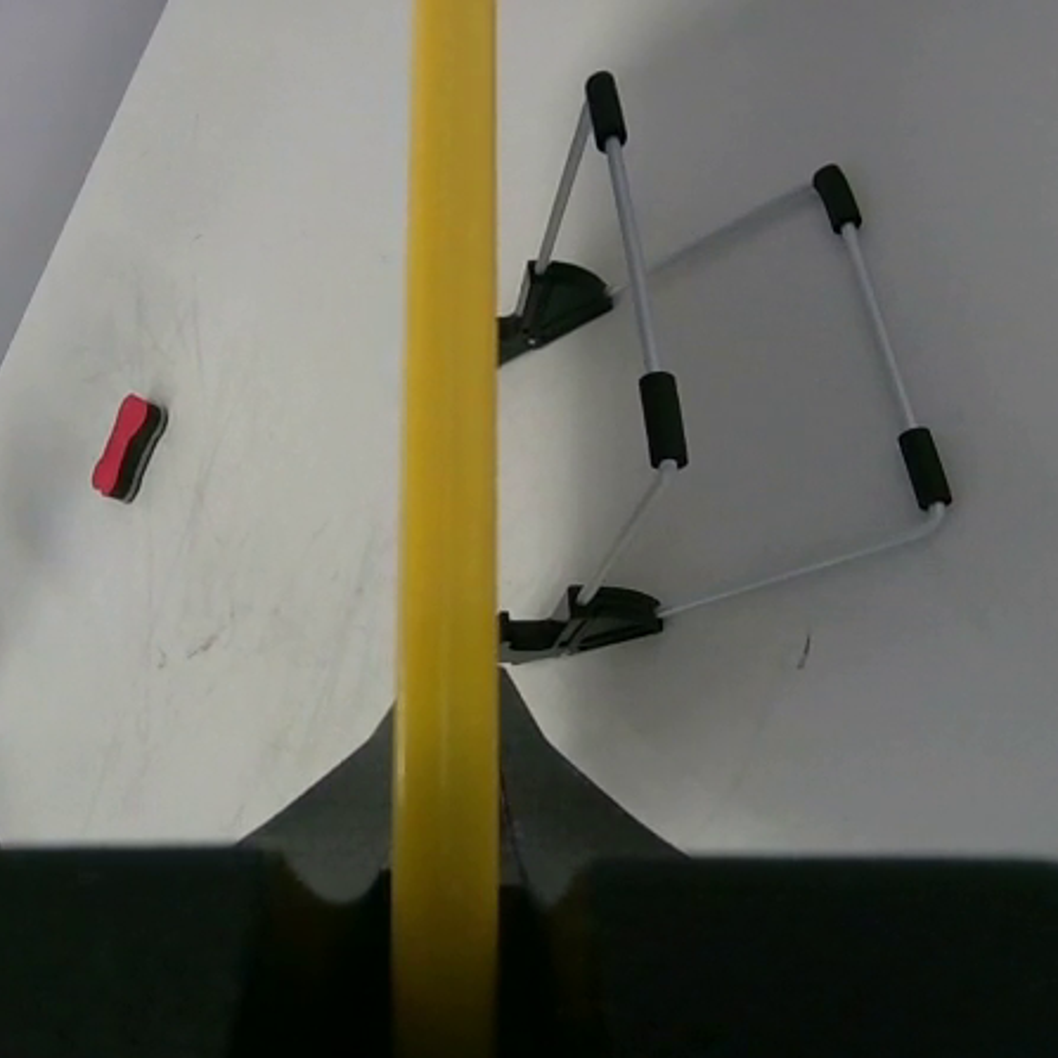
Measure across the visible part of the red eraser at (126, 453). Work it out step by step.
Physical size: about 7.0 cm
Opposite edges: (108, 496), (148, 403)
Size in pixels = sqrt((148 - 108)^2 + (496 - 403)^2) = 101 px
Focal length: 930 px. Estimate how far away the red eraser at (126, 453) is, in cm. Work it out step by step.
Depth = focal length * physical size / size in pixels = 930 * 7.0 / 101 = 64.5 cm
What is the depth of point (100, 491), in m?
0.64
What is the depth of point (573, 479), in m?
0.40
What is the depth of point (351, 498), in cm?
49.0
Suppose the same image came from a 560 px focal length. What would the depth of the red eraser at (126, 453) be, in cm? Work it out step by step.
Depth = focal length * physical size / size in pixels = 560 * 7.0 / 101 = 38.8 cm
